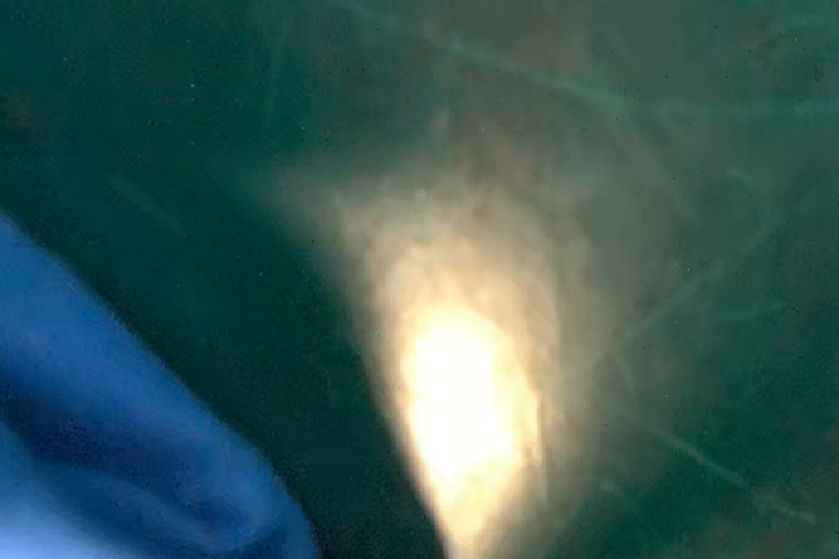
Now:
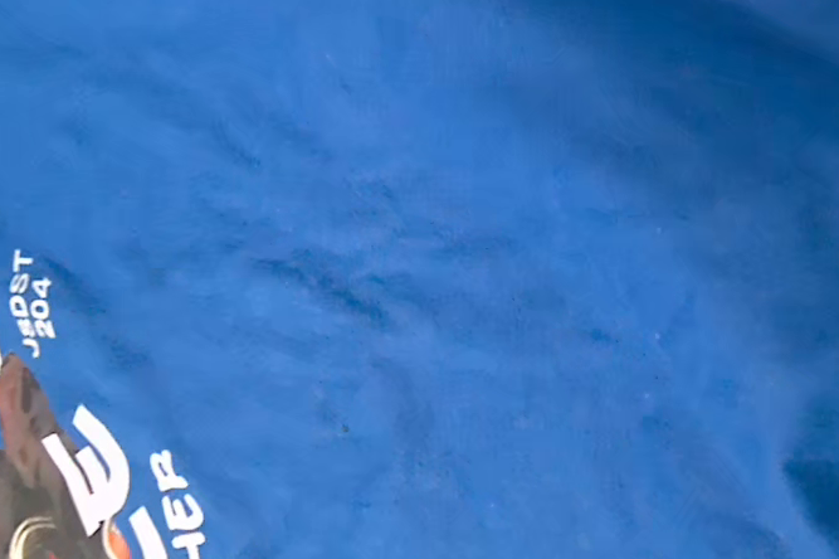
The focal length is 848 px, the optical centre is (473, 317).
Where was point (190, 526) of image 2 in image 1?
out of view
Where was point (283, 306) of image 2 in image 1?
out of view
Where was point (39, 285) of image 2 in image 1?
out of view
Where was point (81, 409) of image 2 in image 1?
out of view
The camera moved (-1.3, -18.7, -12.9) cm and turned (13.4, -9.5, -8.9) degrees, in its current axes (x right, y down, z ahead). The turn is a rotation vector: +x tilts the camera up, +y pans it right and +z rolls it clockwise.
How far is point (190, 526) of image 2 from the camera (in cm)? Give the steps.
Match in image 1: out of view, so can't triangulate
Estimated depth ≈ 23.6 cm
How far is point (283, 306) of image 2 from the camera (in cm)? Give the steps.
Match in image 1: out of view, so can't triangulate
Estimated depth ≈ 20.9 cm
